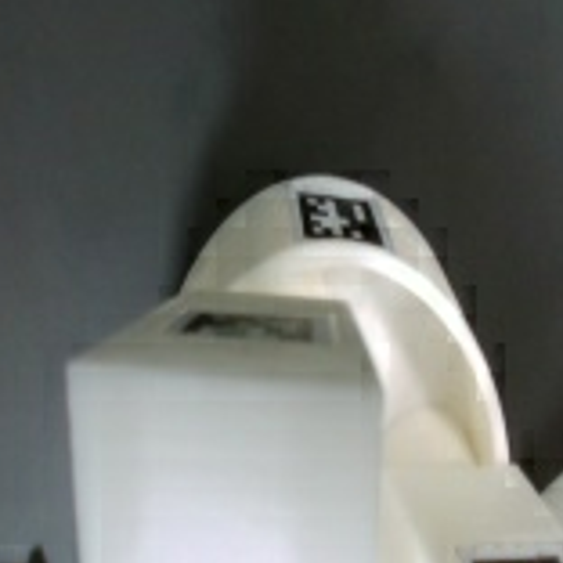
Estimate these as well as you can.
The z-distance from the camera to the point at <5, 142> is 15.6cm.
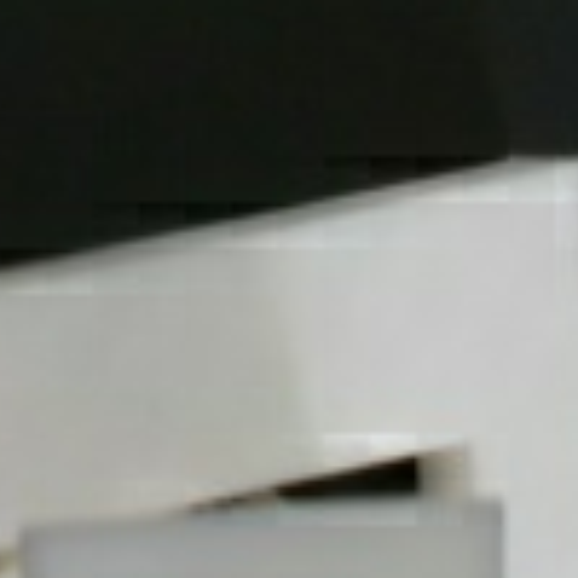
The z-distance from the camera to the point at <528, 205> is 13.4cm.
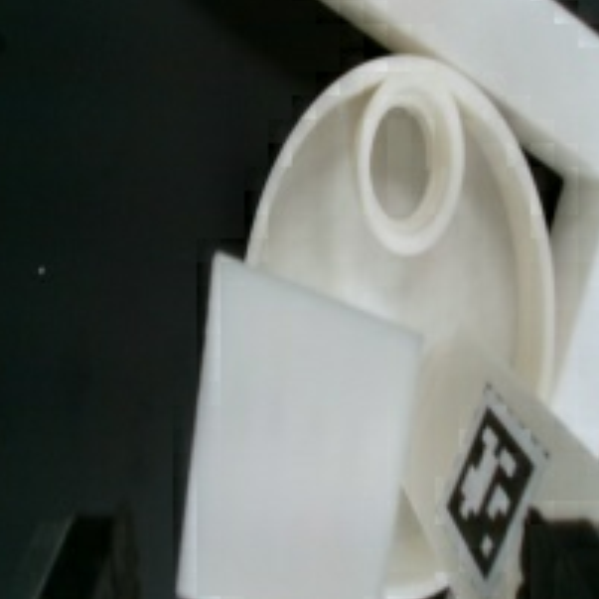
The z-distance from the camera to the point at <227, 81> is 17.4cm.
